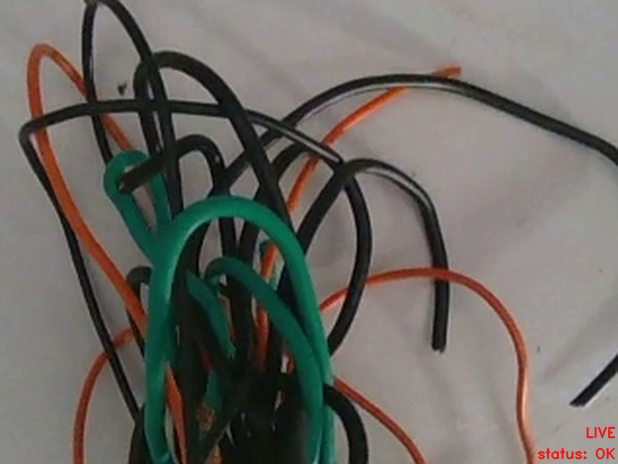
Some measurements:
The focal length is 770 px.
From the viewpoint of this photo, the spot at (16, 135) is 14.0 cm away.
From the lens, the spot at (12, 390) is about 14.3 cm away.
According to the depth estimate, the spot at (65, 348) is 14.4 cm from the camera.
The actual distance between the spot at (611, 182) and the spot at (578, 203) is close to 0.8 cm.
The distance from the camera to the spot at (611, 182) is 16.0 cm.
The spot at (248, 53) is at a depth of 14.6 cm.
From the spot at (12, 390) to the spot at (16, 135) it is 4.8 cm.
